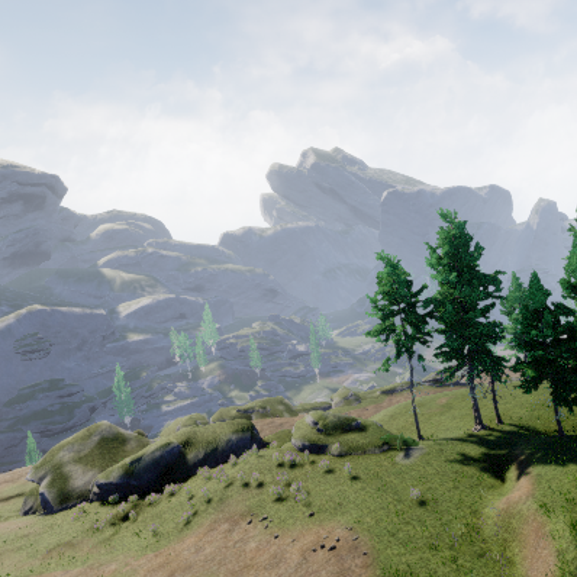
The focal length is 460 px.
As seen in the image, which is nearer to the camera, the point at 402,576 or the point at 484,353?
the point at 402,576

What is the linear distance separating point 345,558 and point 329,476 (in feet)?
22.2

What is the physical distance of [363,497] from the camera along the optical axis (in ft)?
79.6

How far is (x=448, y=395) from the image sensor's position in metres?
38.8

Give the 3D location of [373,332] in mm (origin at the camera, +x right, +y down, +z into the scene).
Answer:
(5569, 2769, 29413)

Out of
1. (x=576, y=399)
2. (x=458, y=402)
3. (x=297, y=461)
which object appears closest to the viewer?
(x=576, y=399)

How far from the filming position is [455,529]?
800 inches

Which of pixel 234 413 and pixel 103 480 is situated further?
pixel 234 413

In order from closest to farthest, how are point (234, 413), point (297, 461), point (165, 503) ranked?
point (297, 461), point (165, 503), point (234, 413)

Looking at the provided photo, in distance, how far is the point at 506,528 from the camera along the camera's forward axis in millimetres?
19108

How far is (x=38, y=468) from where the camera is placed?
4221cm

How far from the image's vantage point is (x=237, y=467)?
1242 inches

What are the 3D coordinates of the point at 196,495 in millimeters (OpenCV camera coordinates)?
(-5292, 12517, 31059)

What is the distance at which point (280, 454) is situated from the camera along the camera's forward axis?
30.9m

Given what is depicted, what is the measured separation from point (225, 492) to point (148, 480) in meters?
8.81

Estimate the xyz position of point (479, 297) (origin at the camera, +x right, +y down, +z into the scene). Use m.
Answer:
(11.40, 0.58, 26.38)

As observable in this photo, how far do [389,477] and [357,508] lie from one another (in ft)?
8.97

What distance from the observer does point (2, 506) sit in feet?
171

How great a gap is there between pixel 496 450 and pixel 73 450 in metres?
34.1

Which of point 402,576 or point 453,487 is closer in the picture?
point 402,576

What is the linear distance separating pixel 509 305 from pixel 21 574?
1669 inches

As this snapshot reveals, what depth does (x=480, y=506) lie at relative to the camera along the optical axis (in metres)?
21.3

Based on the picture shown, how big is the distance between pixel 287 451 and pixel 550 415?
16.8 m
